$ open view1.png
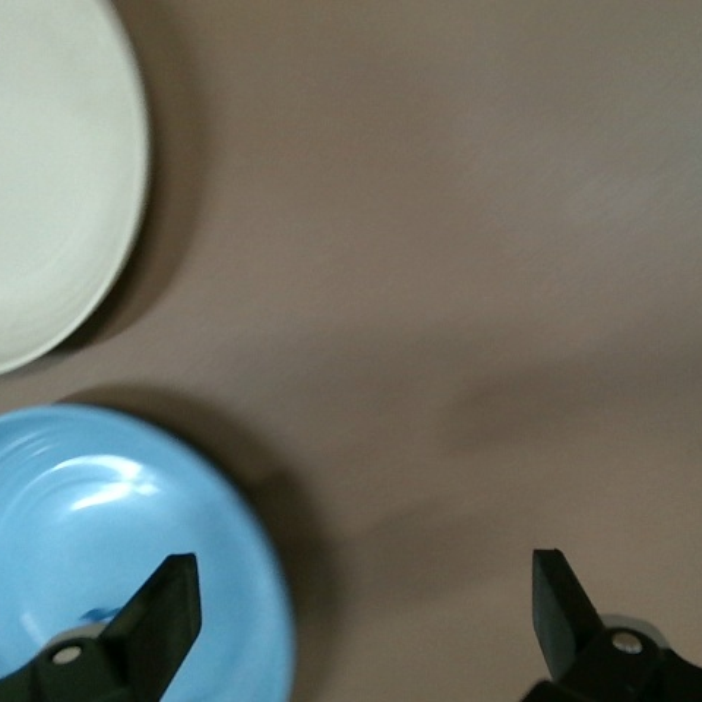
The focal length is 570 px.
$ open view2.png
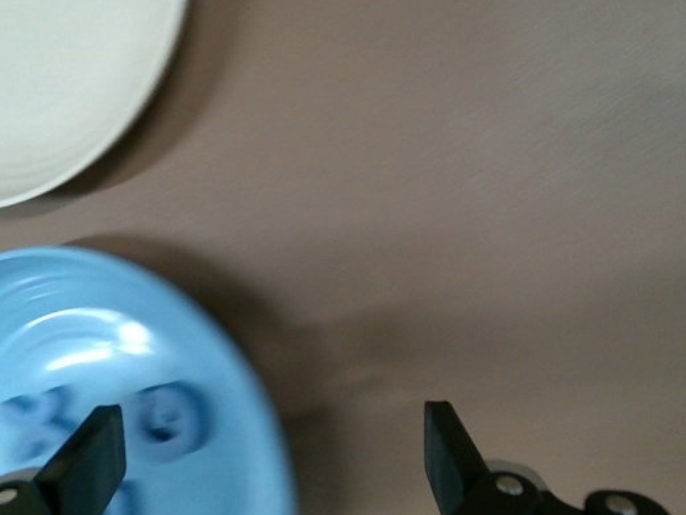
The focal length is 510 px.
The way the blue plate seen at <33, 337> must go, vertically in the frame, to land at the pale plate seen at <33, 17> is up.
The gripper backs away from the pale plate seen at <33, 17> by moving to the right.
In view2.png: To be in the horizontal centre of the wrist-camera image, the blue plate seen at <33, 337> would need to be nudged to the right.
